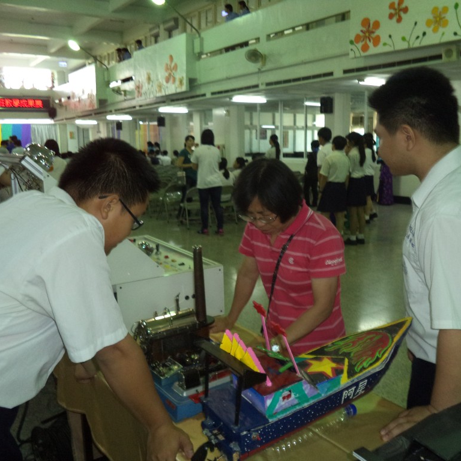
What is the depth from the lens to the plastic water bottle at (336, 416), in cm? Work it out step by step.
Edge pixels: (312, 431), (357, 408)
Real size across the line of sight ≈ 12.9 cm
Size in pixels = √((357 − 312)² + (431 − 408)²) = 51 px
Focal length ≈ 450 px
Depth = focal length × real size ÷ size in pixels = 450 × 12.9 ÷ 51 = 113.8 cm
